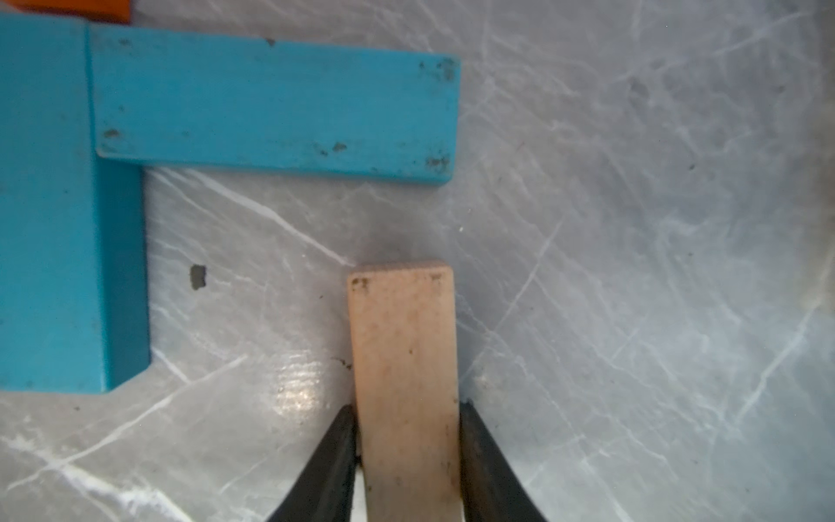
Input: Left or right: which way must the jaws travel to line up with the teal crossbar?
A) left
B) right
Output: A)
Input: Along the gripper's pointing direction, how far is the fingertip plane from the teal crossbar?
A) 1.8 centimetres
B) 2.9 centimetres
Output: A)
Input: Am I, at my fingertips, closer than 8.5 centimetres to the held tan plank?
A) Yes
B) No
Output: A)
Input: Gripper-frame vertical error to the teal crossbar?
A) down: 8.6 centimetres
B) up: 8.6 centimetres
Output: B)
